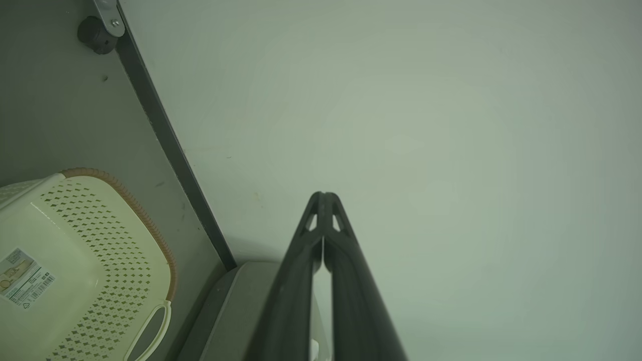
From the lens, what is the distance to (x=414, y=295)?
2.936ft

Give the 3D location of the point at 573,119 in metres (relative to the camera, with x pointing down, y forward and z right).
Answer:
(-0.158, 0.496, 0.539)

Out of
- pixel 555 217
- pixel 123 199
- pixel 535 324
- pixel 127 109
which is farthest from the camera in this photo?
pixel 535 324

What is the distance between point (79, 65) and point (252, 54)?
1.100 ft

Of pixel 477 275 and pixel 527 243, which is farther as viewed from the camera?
pixel 477 275

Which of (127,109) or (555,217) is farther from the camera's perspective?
(555,217)

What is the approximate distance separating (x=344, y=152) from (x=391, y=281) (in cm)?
53.3

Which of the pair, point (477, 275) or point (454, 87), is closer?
point (454, 87)

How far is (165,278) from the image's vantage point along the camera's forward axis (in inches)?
18.03

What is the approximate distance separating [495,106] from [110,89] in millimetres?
836

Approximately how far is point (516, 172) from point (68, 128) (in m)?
0.969

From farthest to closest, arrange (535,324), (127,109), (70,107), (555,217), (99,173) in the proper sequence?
(535,324) > (555,217) > (127,109) > (70,107) > (99,173)

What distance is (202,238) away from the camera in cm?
79.3

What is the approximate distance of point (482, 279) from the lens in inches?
31.68

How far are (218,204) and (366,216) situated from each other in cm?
45.7

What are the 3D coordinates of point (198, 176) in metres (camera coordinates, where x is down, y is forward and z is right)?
(-0.045, 0.688, -0.366)

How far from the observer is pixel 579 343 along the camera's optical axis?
0.942 metres

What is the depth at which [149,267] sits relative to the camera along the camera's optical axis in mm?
459

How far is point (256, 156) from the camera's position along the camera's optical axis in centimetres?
63.4

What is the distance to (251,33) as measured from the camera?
1.553ft

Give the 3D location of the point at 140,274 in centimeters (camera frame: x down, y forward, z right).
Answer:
(16.4, 46.2, -37.0)

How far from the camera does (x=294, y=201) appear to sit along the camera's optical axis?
707 millimetres

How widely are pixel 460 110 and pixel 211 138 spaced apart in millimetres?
599
